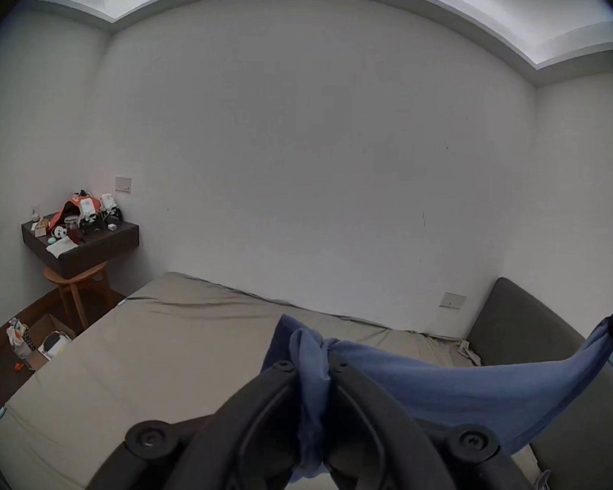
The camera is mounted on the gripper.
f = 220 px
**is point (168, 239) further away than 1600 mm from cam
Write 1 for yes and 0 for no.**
0

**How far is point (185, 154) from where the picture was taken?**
1010 mm

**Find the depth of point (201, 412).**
479 mm

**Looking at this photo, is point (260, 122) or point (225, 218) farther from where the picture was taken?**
point (225, 218)

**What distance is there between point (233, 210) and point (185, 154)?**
428 mm

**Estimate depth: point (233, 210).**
1072 mm

